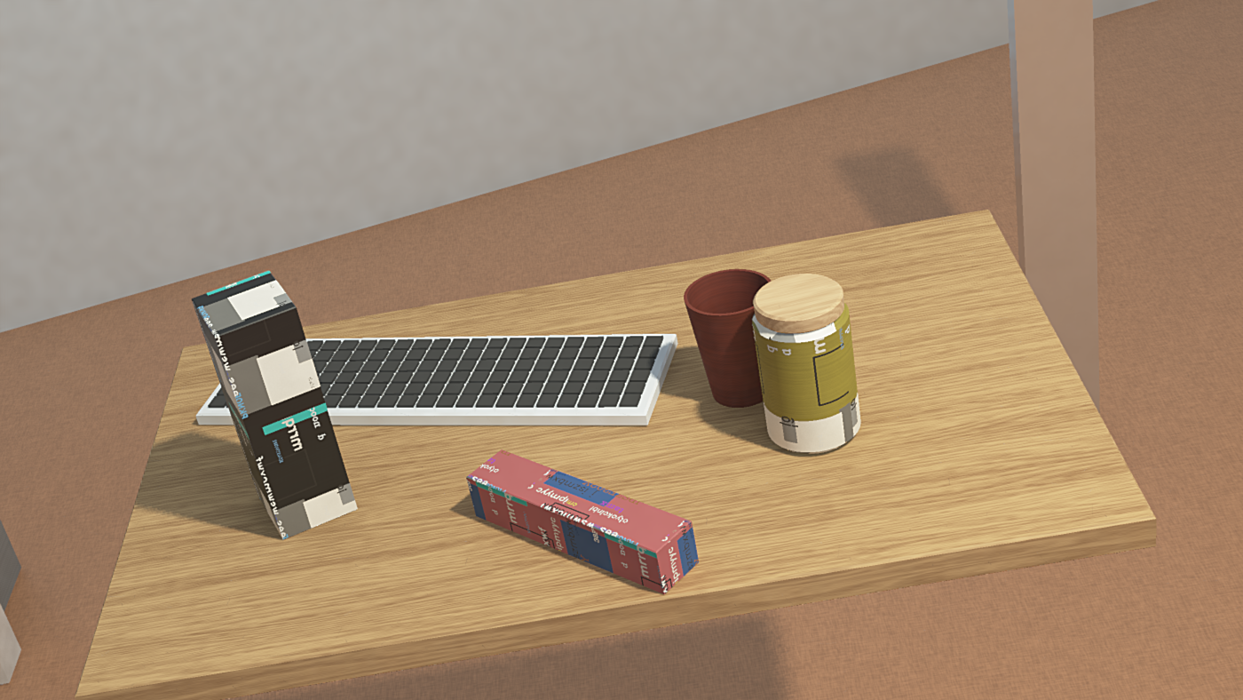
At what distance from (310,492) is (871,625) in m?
1.39

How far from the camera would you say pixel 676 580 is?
1291mm

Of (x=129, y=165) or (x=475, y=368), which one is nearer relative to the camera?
(x=475, y=368)

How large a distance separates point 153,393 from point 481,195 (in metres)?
0.96

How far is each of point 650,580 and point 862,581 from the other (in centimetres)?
15.9

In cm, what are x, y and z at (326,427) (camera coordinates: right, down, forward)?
(-24.1, 6.3, 139.4)

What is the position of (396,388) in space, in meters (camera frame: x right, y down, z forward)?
(-0.206, 0.035, 1.563)

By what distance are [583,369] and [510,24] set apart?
253.0 centimetres

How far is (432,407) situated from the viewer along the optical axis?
1.53 meters

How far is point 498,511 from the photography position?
1.38 metres

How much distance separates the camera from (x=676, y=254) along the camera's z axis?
3.71 m

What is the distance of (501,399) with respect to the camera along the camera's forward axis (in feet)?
4.99

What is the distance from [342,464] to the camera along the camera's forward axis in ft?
4.64

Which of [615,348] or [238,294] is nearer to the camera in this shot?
[238,294]

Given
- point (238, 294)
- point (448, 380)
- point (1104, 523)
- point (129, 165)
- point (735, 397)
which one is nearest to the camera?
point (1104, 523)

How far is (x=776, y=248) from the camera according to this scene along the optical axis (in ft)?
5.60

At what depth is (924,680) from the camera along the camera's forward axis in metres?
2.50
